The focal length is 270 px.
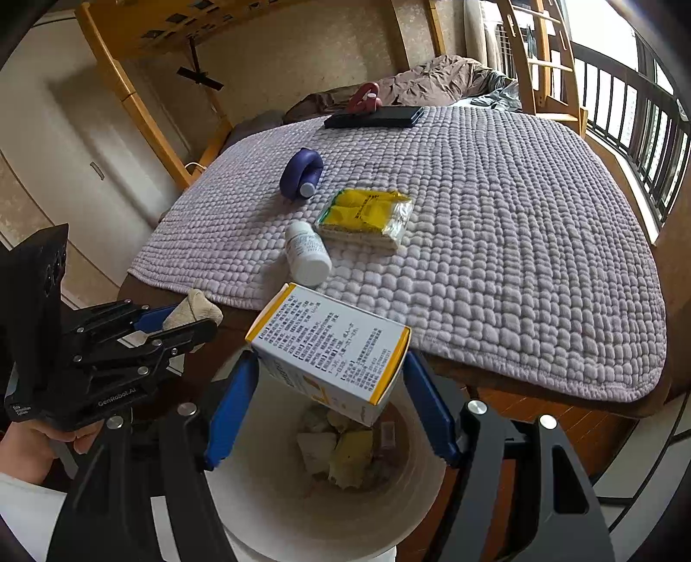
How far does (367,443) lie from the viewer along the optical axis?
338mm

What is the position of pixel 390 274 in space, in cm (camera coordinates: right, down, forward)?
(4.3, -1.3, 19.9)

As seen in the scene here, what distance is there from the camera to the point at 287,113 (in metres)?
1.522

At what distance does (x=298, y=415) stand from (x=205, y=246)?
11.91 inches

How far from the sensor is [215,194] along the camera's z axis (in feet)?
1.263

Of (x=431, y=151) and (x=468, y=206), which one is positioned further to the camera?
(x=431, y=151)

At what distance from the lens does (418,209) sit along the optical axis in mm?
230

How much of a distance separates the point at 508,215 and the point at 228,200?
0.352 metres

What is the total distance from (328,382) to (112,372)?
0.130 metres

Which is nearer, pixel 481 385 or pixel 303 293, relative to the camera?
pixel 303 293

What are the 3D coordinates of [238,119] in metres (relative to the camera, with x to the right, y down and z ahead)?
(-0.799, -1.445, 1.803)

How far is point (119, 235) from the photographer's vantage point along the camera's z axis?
1038 mm

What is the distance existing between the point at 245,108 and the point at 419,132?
2.110 m

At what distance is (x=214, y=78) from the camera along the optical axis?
145.9 centimetres

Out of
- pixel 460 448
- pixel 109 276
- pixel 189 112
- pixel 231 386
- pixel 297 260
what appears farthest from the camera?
pixel 189 112

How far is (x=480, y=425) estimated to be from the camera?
6.2 centimetres

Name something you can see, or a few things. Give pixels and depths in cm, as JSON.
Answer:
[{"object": "dark flat box", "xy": [374, 117], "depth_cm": 34.7}, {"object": "yellow packet", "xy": [365, 216], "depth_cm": 21.2}, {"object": "towel", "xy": [194, 307], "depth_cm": 17.7}, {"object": "white pill bottle", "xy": [307, 253], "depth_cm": 19.6}, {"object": "lilac quilted mat", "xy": [518, 242], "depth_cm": 18.0}]

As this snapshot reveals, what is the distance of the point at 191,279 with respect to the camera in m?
0.274
